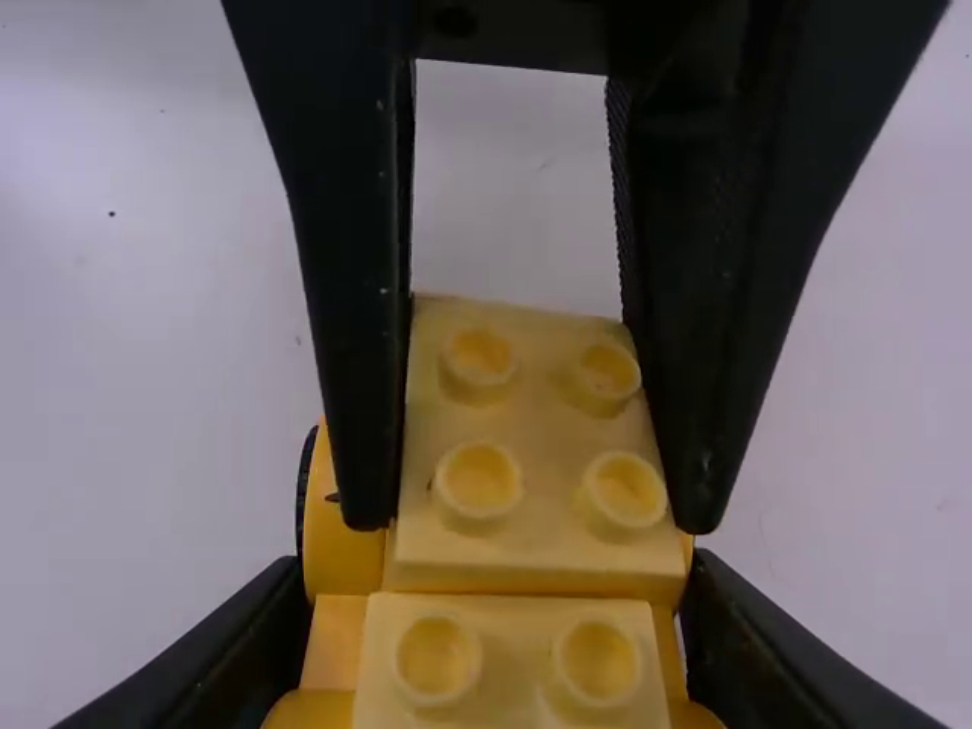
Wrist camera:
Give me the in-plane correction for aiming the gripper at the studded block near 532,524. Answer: right by 0.4 cm; up by 3.0 cm
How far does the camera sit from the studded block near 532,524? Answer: around 6.5 cm
